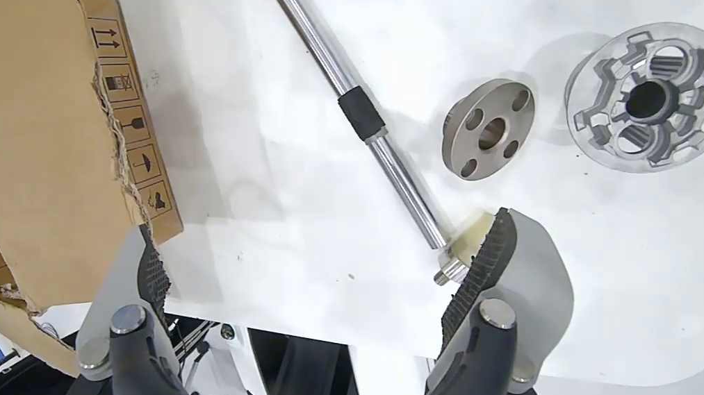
The real width of the round steel flange at column 488, row 130 is roughly 5.8 cm.
Of the round steel flange at column 488, row 130 and the metal rod at column 352, row 108, the one sitting further away is the metal rod.
The estimated depth of the toothed metal hub at column 652, row 98 from the camera is 11.4 cm.
